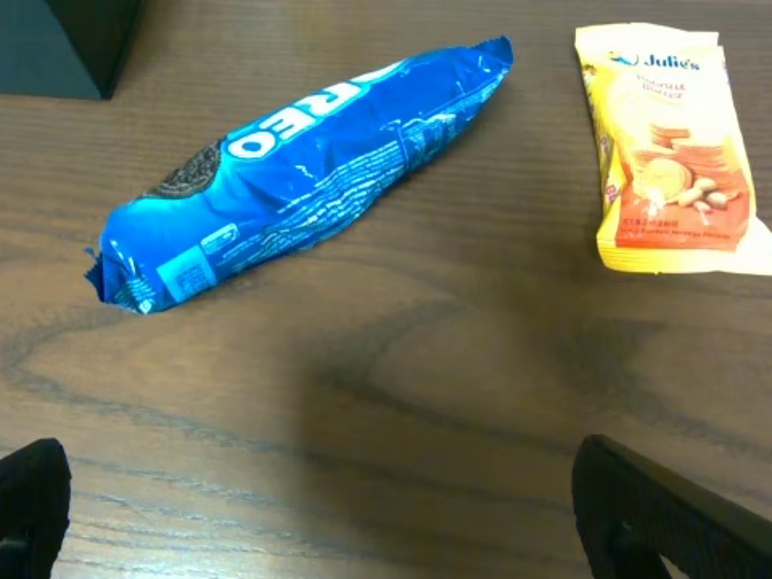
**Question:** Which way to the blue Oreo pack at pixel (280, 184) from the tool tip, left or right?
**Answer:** left

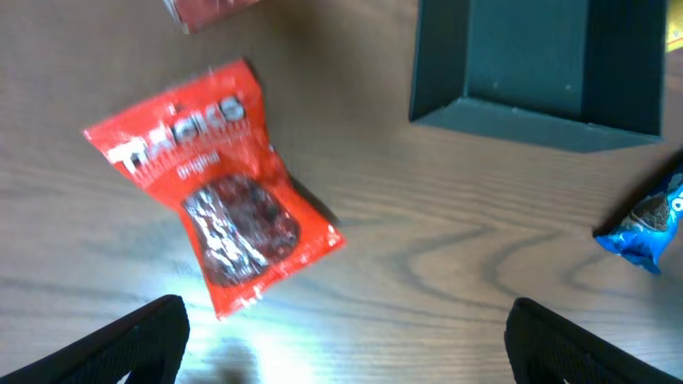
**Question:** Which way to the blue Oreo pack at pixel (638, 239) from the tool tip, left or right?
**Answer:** right

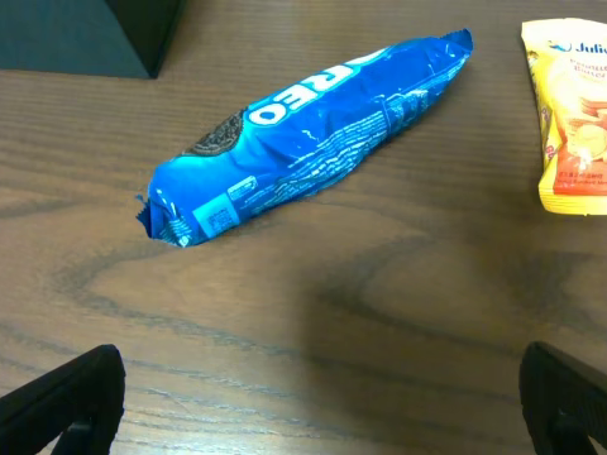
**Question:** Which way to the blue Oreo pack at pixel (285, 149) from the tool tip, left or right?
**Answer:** left

